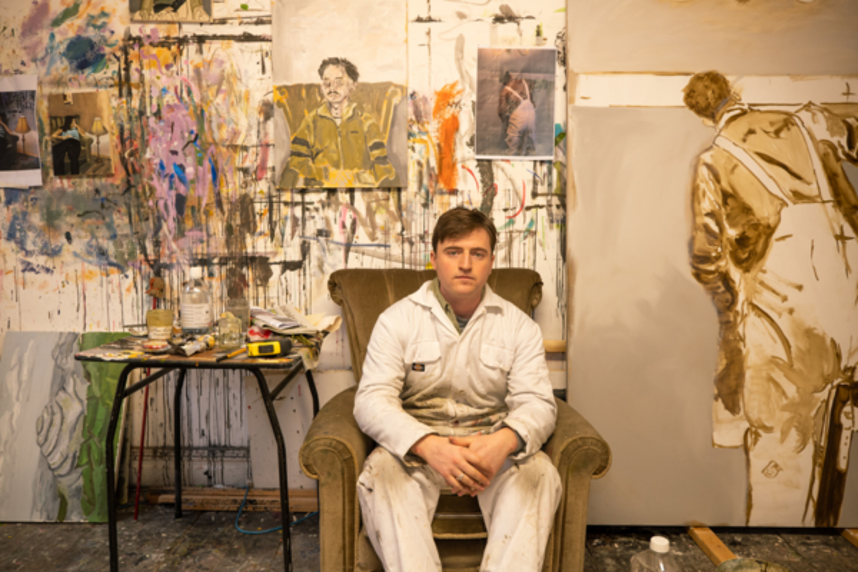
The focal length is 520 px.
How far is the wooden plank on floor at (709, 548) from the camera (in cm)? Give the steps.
Edge pixels: (692, 525), (725, 561)
Real span across the line of sight ≈ 18.3 cm
Span in pixels = √((725 - 692)² + (561 - 525)²) = 49 px
Depth = focal length × real span / span in pixels = 520 × 18.3 / 49 = 194.2 cm
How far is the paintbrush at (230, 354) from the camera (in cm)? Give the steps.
Edge pixels: (215, 361), (246, 347)
Real span across the line of sight ≈ 11.4 cm
Span in pixels = √((246 - 215)² + (361 - 347)²) = 34 px
Depth = focal length × real span / span in pixels = 520 × 11.4 / 34 = 174.4 cm
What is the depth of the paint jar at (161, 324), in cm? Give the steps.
Edge pixels: (160, 309), (160, 339)
Real span across the line of sight ≈ 11.6 cm
Span in pixels = 339 - 309 = 30 px
Depth = focal length × real span / span in pixels = 520 × 11.6 / 30 = 201.1 cm
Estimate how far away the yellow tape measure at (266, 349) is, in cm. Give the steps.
Edge pixels: (247, 351), (291, 345)
Real span across the line of sight ≈ 14.8 cm
Span in pixels = √((291 - 247)² + (351 - 345)²) = 44 px
Depth = focal length × real span / span in pixels = 520 × 14.8 / 44 = 174.9 cm
